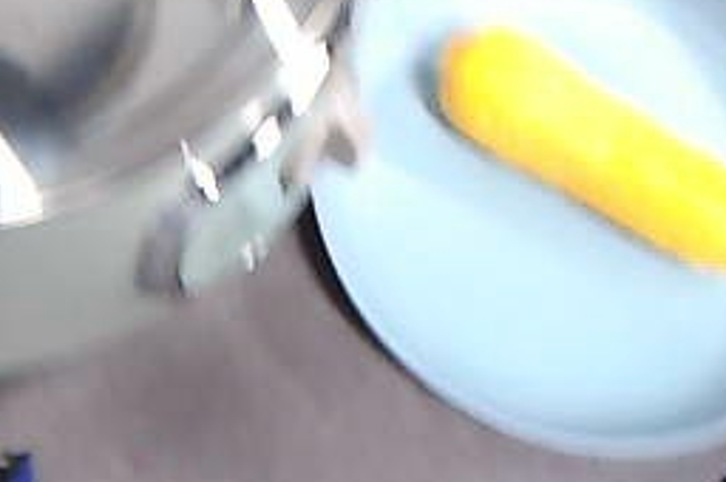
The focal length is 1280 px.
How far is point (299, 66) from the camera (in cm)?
31.9
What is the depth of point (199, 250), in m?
0.338
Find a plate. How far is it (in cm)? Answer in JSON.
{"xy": [551, 327], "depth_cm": 43.2}
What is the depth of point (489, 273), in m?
0.435
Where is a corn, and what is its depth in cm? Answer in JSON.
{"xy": [514, 94], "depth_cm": 42.4}
